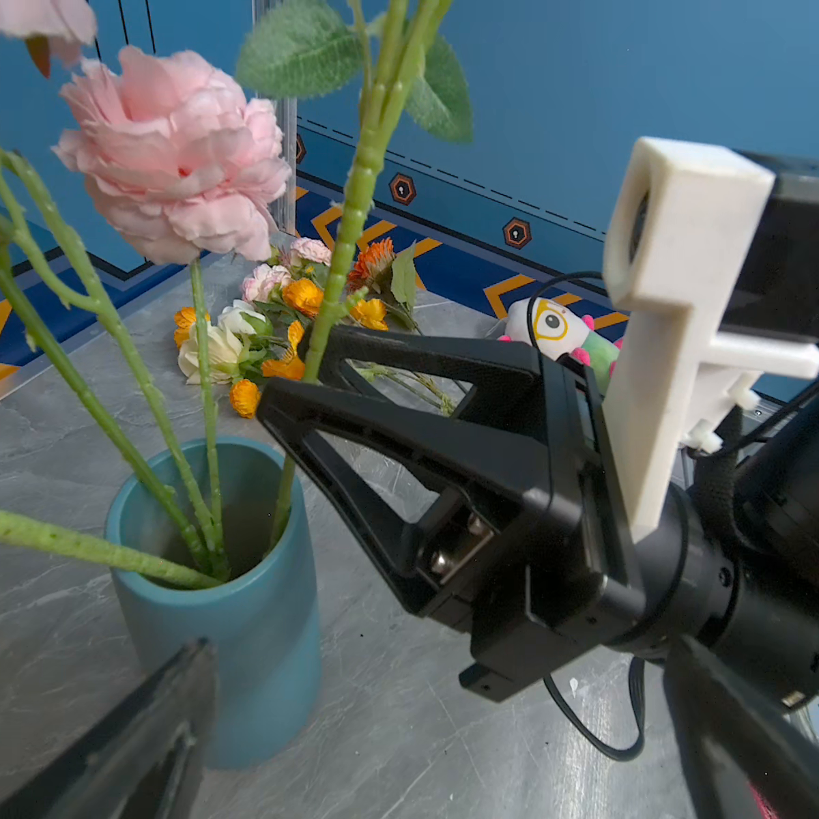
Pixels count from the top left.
does the tool need to go right to center on the tall blue vase located at 256,615
Answer: no
Given the gripper's current pointing direction, how far ahead of the fingertips is the tall blue vase located at 256,615?
Answer: The tall blue vase located at 256,615: 2.6 inches.
